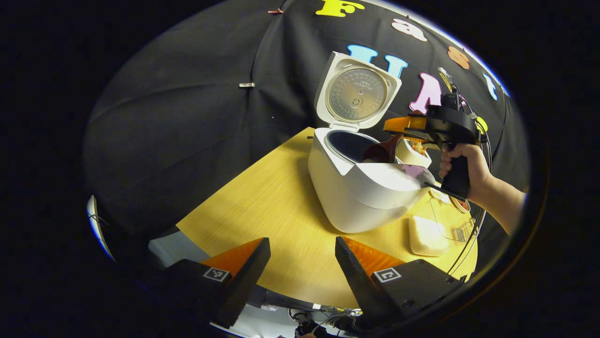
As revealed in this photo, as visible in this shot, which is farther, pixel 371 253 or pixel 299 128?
pixel 299 128

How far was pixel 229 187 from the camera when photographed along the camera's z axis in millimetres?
357

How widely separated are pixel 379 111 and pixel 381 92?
0.268 ft

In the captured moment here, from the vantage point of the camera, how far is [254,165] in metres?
0.457

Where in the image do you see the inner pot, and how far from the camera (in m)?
(347, 143), 0.450 m

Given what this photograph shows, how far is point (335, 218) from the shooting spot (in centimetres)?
28.4

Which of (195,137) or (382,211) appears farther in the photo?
(195,137)

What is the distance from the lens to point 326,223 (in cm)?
33.1

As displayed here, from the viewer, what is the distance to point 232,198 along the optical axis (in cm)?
33.0

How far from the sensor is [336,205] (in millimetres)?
279

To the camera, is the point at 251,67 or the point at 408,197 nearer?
the point at 408,197

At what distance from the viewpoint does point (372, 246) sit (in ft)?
0.943

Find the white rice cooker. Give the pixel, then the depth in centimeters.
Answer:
(361, 192), 21.6 centimeters

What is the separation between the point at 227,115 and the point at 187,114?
23.4 centimetres

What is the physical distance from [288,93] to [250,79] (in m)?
0.249

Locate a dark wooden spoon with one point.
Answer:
[384,150]

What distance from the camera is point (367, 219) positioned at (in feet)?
0.810

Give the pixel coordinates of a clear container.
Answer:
[452,220]

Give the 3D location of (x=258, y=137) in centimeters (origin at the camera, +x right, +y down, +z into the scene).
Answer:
(-26.8, -24.8, 88.7)

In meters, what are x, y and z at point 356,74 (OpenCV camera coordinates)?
(0.147, -0.293, 0.296)

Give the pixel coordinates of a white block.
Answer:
(424, 234)

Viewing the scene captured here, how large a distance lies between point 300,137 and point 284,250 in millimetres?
573
